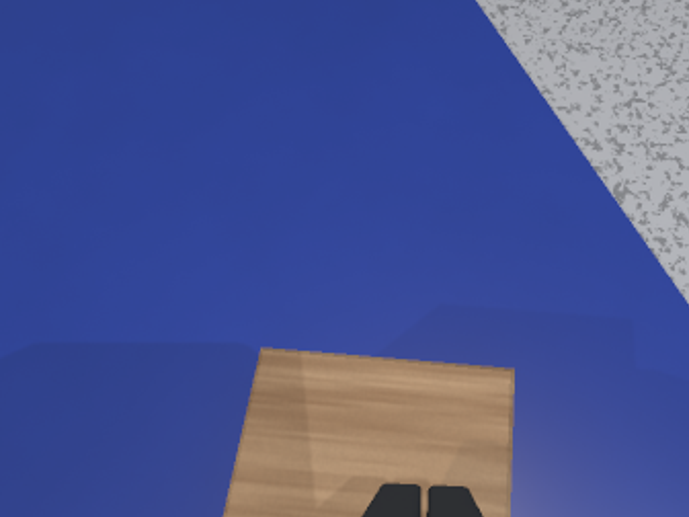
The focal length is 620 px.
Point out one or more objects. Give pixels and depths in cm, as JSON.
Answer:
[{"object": "block", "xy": [337, 466], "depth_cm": 12.1}]

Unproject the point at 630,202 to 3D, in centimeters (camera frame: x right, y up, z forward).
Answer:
(9.7, 1.9, 20.0)

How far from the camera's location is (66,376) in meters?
0.199

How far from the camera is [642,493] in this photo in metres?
0.157

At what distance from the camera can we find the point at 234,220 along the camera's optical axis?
21.6 cm

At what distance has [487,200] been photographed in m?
0.206

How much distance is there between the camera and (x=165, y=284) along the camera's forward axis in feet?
0.684

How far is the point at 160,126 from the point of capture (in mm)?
240

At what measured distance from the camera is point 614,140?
0.695 feet

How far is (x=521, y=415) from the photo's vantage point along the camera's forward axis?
6.77 inches
